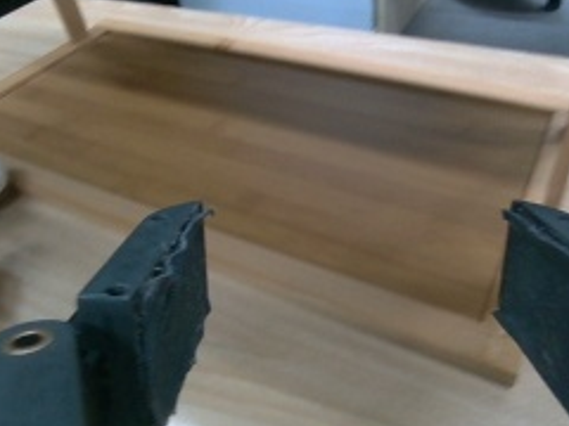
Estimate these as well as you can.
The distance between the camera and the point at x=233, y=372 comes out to 24.0 centimetres.
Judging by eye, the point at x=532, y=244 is 8.8 centimetres from the camera.
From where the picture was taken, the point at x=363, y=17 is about 149.6 centimetres away.
